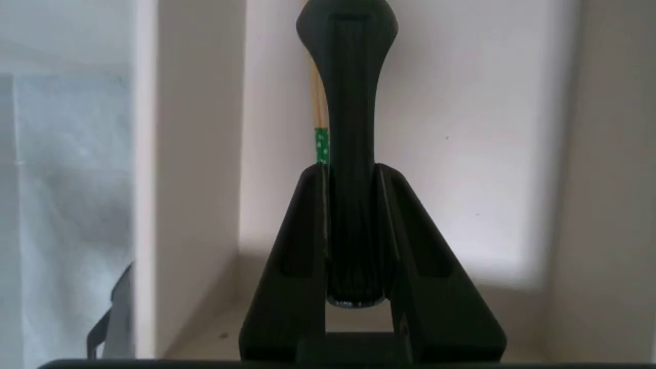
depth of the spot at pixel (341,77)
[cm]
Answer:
Around 12.9 centimeters
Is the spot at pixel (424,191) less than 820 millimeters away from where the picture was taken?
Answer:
Yes
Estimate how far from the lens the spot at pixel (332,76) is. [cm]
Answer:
Around 13.1 centimeters
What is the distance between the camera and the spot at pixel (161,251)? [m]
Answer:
Around 0.256 meters
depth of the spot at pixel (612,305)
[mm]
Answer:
Around 221 millimeters
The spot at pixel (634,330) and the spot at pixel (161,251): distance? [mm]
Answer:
Around 319 millimeters
